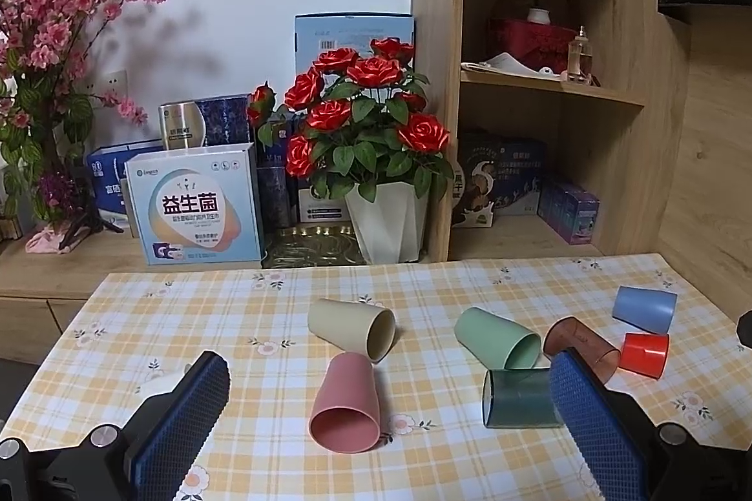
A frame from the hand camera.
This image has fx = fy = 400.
Input: Sorting the blue cup seen at (x=642, y=308) and the pink cup seen at (x=344, y=428) by pixel row counted from the top, largest first, which ends up first in the list: the blue cup seen at (x=642, y=308) or the pink cup seen at (x=344, y=428)?
Output: the pink cup
Input: If a detector's box slid from the small red cup seen at (x=642, y=355) onto the beige cup seen at (x=362, y=328) by mistake, did it slide left or right?
Output: left
Input: If a line-scan sensor read this frame column by column starting from the left edge, which would it capture first, the small red cup seen at (x=642, y=355) or the light green cup seen at (x=499, y=343)?
Output: the light green cup
Input: Reading the scene right to left like a line of text, which comes first, the pink cup seen at (x=344, y=428) or the blue cup seen at (x=642, y=308)?
Output: the blue cup
Input: One person says the blue cup seen at (x=642, y=308) is left of the beige cup seen at (x=362, y=328) in the camera view; another says right. Which word did the correct person use: left or right?
Output: right
